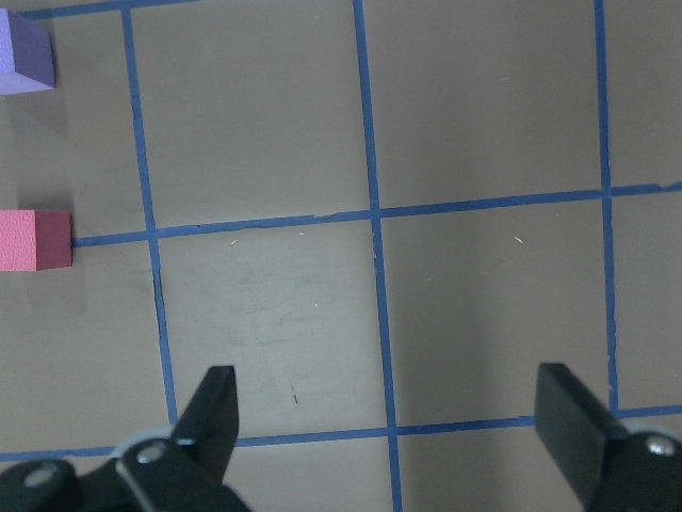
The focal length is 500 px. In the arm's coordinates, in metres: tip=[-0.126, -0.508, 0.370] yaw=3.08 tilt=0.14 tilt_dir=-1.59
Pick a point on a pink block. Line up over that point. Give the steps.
Pink block: at (34, 235)
Spot straight below the gripper: (371, 268)
Gap right in the image ≈ -0.323 m
Gap up in the image ≈ 0.040 m
Image right, in the arm's axes = (cos(yaw), sin(yaw)) = (cos(3.08), sin(3.08)) = (-0.998, 0.062)
Image up, in the arm's axes = (-sin(yaw), cos(yaw)) = (-0.062, -0.998)
Move = gap right × image right + gap up × image up = -0.323 × (-0.998, 0.062) + 0.040 × (-0.062, -0.998) = (0.320, -0.060) m
Target = tip + move = (-0.126, -0.508) + (0.320, -0.060) = (0.194, -0.568) m
Length of the move = √(0.320² + (-0.060)²) = 0.326 m
Lined up before the move (within 0.02 m)? 0.326 ≥ 0.02, so no
